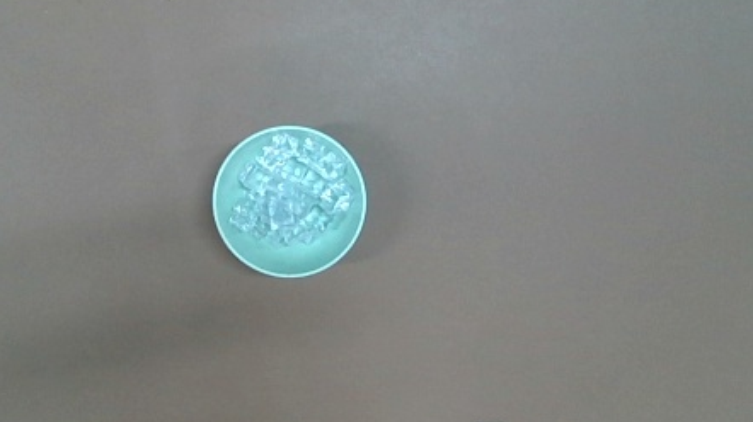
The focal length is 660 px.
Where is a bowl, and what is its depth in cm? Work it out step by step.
Pixel: (235, 227)
Endpoints: (212, 202), (367, 202)
Span in pixels = 367 − 212 = 155 px
True span ≈ 13.5 cm
Distance = focal length × true span / span in pixels = 660 × 13.5 / 155 = 57.5 cm
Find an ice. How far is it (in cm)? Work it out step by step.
Pixel: (288, 196)
Endpoints: (273, 244), (315, 140)
Span in pixels = √((315 − 273)² + (244 − 140)²) = 112 px
True span ≈ 10.2 cm
Distance = focal length × true span / span in pixels = 660 × 10.2 / 112 = 60.1 cm
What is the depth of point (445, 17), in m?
0.606
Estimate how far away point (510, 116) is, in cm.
61.9
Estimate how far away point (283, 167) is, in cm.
59.5
